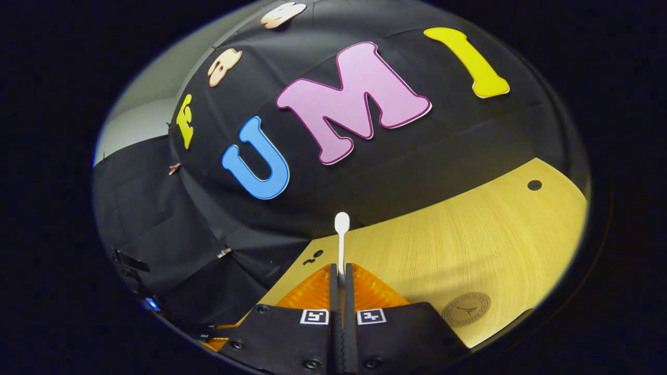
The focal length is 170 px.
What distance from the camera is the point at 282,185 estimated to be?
612 mm

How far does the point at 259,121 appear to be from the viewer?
19.04 inches

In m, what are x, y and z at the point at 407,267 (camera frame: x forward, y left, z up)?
(0.341, -0.176, -0.205)

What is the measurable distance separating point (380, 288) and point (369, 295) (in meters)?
0.01

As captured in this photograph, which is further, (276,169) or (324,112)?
(276,169)

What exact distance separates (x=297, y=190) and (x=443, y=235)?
1.695ft

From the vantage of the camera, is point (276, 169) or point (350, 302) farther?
point (276, 169)

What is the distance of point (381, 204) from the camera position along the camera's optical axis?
571 millimetres

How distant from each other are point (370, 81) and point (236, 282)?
4.099 feet

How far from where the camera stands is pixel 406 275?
0.32 m

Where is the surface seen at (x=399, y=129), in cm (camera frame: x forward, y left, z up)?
(40.3, -17.7, 19.4)

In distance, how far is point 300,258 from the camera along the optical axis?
715 millimetres

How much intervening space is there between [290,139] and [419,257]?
536mm

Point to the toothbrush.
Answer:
[341, 234]

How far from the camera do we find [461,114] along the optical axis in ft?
1.02

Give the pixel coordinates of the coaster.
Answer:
(466, 309)

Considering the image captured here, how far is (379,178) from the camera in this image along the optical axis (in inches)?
20.09

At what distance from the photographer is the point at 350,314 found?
69 mm

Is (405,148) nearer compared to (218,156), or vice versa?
(405,148)
